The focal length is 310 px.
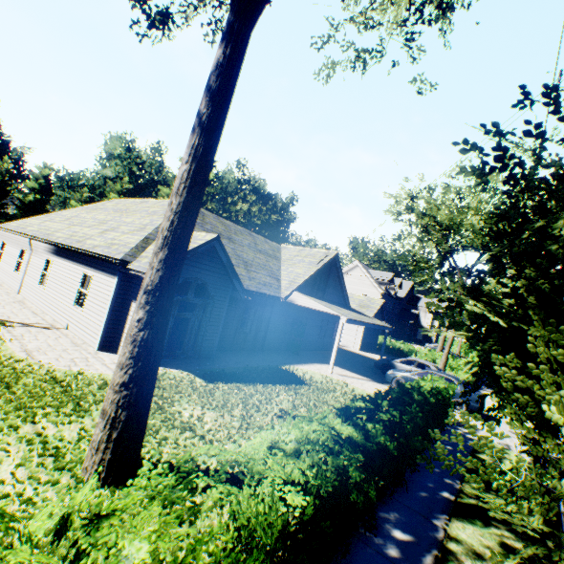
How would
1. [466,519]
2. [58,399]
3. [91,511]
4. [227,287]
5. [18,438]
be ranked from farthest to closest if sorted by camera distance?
[227,287]
[58,399]
[466,519]
[18,438]
[91,511]

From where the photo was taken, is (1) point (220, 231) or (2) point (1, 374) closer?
(2) point (1, 374)

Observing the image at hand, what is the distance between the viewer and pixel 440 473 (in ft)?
26.6

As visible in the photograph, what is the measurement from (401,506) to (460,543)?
1.07 metres

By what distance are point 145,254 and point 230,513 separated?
11191mm

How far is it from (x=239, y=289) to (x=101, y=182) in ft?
197

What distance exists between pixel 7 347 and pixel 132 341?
7594 millimetres

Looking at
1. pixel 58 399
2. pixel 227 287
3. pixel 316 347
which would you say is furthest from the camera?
pixel 316 347

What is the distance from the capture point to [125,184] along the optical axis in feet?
174

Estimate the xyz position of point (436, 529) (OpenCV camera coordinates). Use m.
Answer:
(2.89, 4.61, 5.80)

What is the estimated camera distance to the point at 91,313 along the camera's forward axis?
12.3 meters

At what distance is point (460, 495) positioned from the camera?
23.7ft

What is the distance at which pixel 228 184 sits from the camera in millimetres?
78306

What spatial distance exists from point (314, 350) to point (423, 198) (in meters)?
13.8

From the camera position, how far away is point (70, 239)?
1527 cm

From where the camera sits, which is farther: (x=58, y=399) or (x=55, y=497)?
(x=58, y=399)

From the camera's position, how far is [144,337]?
516 centimetres

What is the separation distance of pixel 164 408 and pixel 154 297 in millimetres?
4089

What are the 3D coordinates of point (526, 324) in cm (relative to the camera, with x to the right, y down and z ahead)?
(272, 47, 337)

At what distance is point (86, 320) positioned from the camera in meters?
12.4

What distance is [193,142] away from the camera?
5.19 metres

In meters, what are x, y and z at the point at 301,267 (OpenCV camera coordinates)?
(1.45, -1.09, 22.27)

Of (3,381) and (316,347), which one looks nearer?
(3,381)
